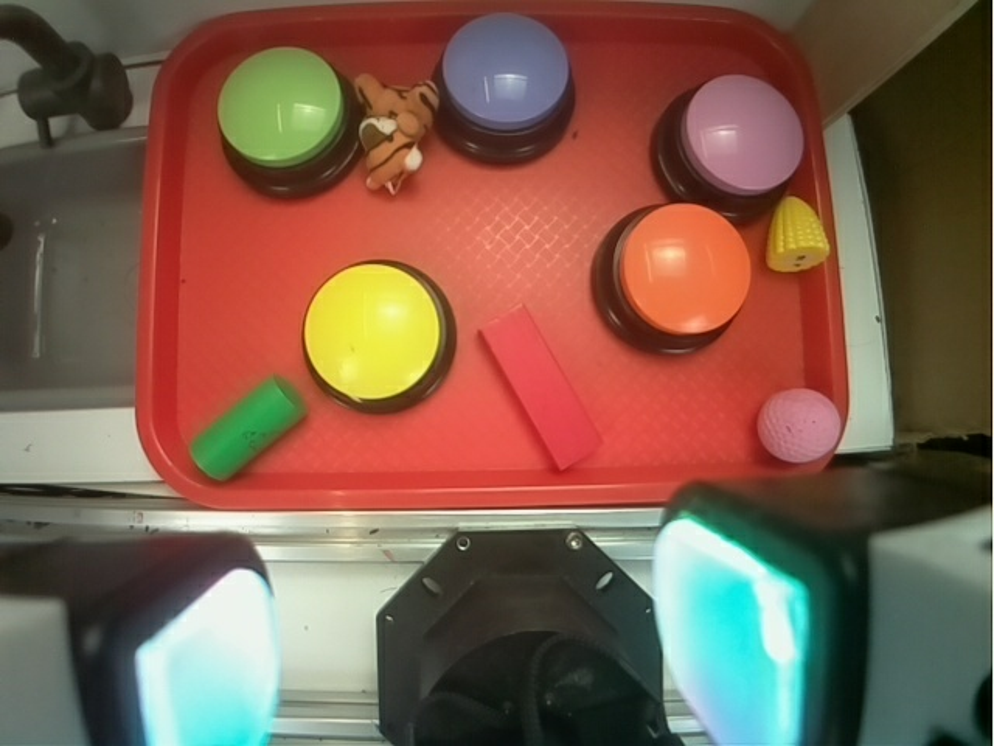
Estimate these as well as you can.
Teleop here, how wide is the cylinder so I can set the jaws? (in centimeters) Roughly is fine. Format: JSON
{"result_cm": 3}
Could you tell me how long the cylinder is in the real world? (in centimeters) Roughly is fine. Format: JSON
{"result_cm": 7}
